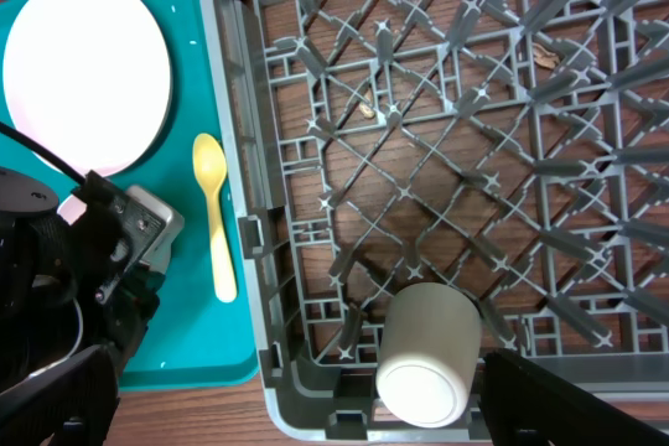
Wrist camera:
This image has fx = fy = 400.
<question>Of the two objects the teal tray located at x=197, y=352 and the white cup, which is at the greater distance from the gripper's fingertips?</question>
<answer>The teal tray.</answer>
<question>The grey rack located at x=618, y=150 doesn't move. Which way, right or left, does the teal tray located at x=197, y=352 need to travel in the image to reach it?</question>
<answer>Right.</answer>
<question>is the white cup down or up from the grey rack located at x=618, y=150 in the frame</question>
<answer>Down.</answer>
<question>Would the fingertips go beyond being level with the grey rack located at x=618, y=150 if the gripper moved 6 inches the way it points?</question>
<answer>No.</answer>
